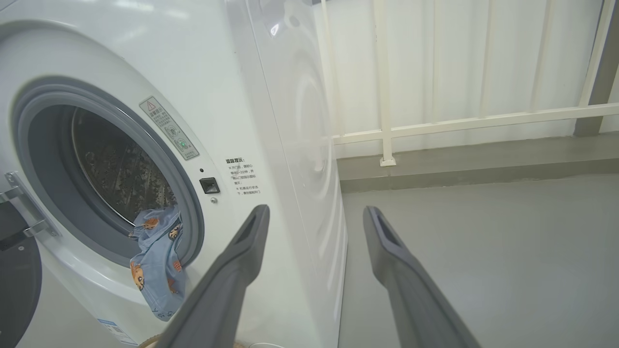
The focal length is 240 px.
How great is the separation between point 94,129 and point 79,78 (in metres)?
0.251

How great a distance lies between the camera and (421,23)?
86.3 cm

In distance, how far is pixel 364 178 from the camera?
3.418 ft

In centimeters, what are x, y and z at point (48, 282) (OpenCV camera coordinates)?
(-106.6, 43.9, 90.0)

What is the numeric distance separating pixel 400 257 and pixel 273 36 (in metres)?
0.295

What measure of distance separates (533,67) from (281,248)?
3.814 feet

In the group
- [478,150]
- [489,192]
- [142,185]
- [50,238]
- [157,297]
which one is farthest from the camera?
[478,150]

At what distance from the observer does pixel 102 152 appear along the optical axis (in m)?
0.505

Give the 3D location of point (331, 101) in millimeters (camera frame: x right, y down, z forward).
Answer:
(100, -328, 1036)

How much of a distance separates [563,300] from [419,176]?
0.590m

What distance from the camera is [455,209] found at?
2.809 feet

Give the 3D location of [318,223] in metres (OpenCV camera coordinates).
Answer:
(0.020, 0.089, 0.436)

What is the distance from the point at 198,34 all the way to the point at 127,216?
1.523 feet

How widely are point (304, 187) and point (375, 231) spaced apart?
0.283 meters

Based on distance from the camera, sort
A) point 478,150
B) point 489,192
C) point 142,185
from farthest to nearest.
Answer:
1. point 478,150
2. point 489,192
3. point 142,185

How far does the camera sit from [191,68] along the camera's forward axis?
0.221m

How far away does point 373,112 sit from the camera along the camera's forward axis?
1.039 metres

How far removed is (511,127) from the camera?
1.019 metres

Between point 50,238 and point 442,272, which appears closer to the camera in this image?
point 50,238

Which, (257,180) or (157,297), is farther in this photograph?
(157,297)

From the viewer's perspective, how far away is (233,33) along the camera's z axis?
20.4 centimetres

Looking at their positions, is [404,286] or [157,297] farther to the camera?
[157,297]

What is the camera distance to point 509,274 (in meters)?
0.583
